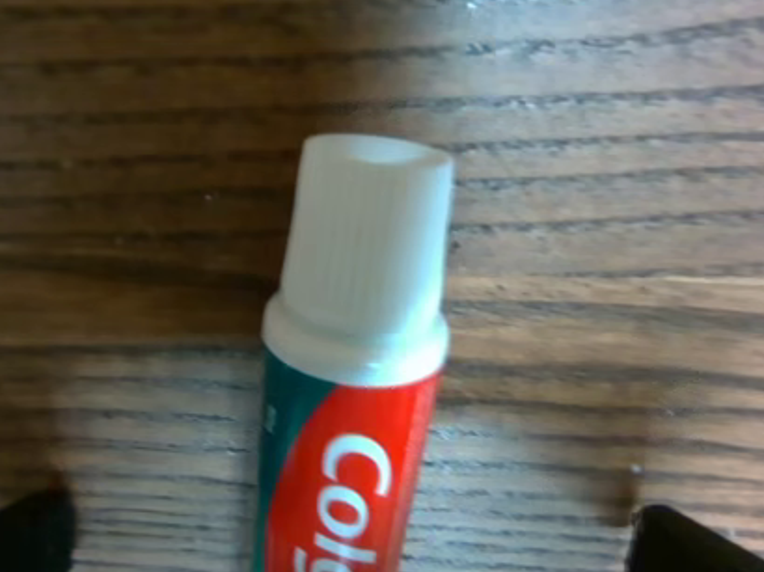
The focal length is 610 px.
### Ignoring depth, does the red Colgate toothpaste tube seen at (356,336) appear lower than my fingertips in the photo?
no

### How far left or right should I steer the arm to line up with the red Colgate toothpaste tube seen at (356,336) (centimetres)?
0.2 centimetres right

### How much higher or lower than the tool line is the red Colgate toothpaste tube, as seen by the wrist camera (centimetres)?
4.3 centimetres up

